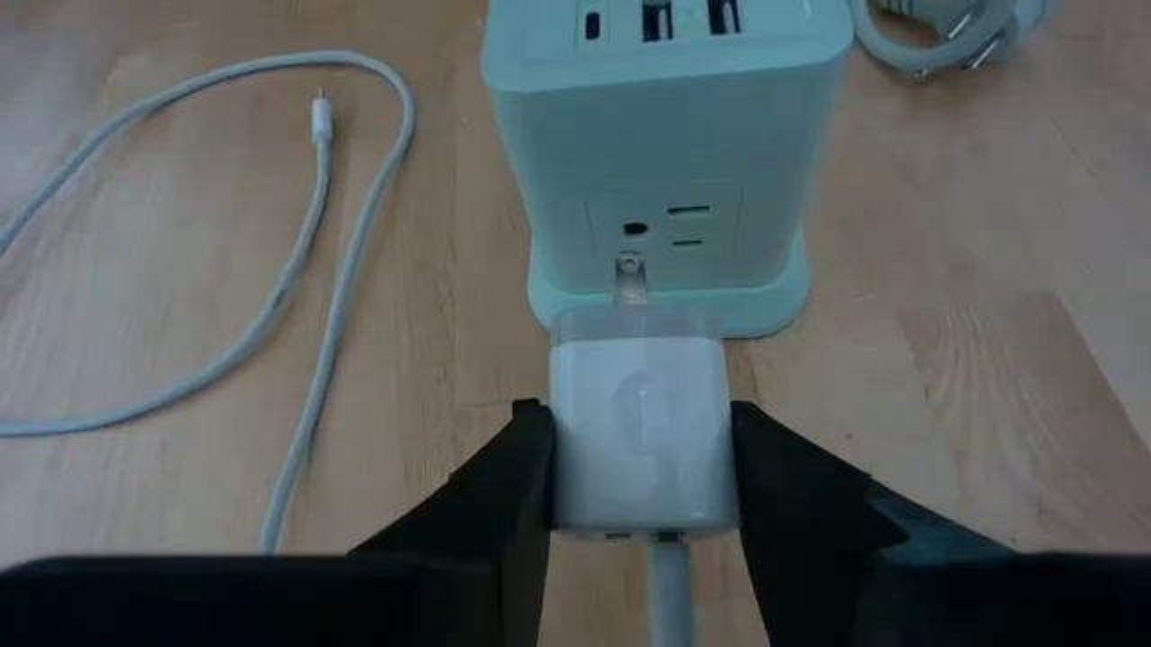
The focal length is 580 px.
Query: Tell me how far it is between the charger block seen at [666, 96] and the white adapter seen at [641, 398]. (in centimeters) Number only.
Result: 5.4
